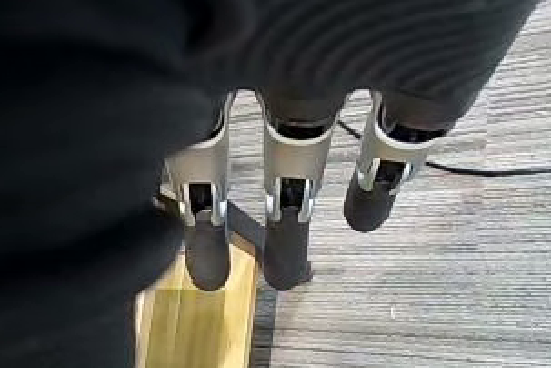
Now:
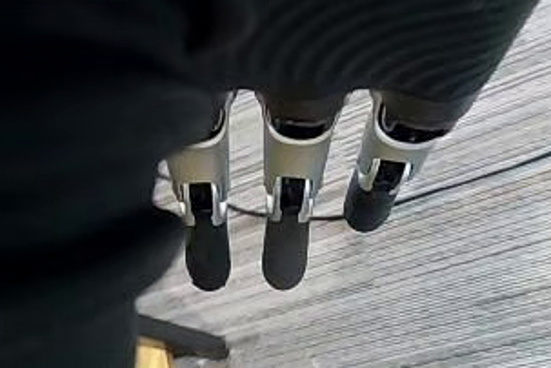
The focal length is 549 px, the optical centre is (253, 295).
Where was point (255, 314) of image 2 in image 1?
[347, 248]
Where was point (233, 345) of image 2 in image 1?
[317, 272]
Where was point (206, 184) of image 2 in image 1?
on the gripper
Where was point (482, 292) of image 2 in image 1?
out of view
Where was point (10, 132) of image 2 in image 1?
on the gripper
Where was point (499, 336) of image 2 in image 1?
out of view
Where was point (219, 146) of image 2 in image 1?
on the gripper
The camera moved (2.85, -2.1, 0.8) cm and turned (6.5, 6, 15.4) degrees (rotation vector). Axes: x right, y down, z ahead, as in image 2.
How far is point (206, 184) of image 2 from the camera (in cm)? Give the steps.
In image 1: it moves with the camera, so can't triangulate
Estimated depth: about 13.6 cm
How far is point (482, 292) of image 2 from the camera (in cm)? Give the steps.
In image 1: out of view, so can't triangulate
Estimated depth: about 54.1 cm
